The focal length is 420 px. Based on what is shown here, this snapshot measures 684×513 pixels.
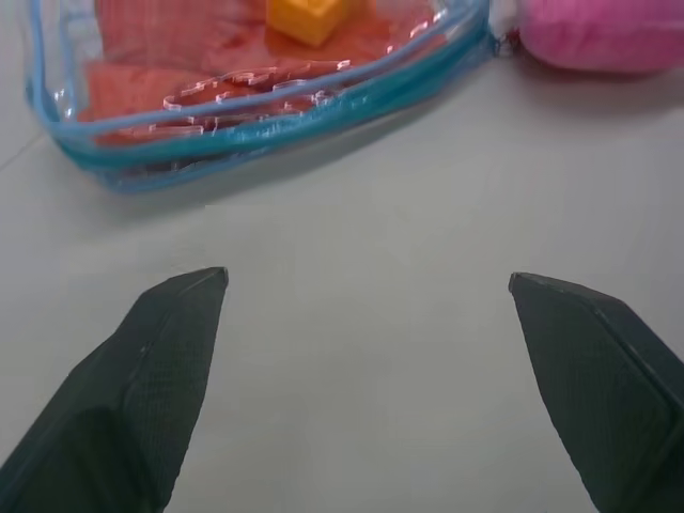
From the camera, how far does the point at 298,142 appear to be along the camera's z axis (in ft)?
0.738

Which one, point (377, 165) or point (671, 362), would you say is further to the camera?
point (377, 165)

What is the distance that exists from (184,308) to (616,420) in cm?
7.3

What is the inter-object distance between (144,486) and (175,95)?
18.6cm

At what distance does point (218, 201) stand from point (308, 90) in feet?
0.228

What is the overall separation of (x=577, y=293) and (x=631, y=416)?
0.074 feet

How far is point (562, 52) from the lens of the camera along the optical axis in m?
0.221

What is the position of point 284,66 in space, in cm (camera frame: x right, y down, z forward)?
(-3.0, -9.9, 21.6)

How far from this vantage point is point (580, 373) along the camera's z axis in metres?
0.072

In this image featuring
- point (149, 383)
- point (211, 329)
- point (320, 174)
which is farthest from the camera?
point (320, 174)

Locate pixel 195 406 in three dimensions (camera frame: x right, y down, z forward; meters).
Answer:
(-0.027, 0.027, 0.077)

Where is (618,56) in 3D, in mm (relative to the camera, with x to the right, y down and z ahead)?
(142, -105, 214)

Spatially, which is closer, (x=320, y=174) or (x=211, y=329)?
(x=211, y=329)

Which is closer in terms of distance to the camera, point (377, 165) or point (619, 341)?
point (619, 341)

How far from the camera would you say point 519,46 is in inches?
9.68

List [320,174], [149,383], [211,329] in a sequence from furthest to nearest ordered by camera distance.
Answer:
[320,174], [211,329], [149,383]

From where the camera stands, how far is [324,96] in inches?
8.09

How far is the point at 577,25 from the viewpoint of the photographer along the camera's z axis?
0.209m

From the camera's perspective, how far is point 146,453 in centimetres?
6.0

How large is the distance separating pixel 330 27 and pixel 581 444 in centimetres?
22.6

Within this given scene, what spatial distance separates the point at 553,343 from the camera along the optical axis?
0.081 metres

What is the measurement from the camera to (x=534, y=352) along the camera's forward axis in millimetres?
89

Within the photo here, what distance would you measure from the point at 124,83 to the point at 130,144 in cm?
4.9
